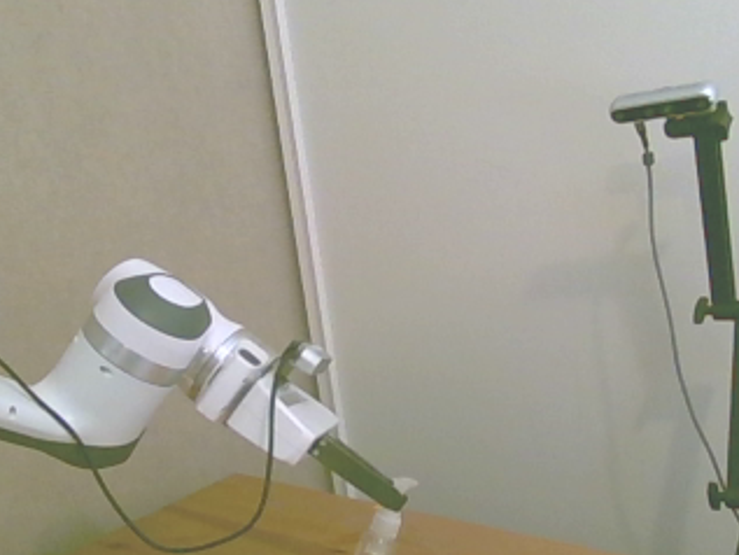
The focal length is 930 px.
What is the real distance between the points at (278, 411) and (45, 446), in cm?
19.5
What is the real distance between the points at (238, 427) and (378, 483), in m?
0.15
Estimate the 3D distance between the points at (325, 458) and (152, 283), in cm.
22.6
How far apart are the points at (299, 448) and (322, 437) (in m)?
0.07
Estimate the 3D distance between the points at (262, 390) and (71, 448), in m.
0.17
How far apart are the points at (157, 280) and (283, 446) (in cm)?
18.0
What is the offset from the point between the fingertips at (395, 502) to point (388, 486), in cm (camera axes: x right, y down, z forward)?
-0.7, -1.7, -1.0
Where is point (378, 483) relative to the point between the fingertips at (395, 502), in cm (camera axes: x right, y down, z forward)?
-1.6, -1.9, -1.1
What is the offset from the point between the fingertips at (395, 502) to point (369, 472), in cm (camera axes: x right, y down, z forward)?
-2.5, -3.0, -1.3
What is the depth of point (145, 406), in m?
0.80
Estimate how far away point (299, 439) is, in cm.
79.4
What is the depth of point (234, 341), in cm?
86.6
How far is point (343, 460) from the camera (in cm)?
87.2
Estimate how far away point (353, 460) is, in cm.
87.3
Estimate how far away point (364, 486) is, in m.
0.88
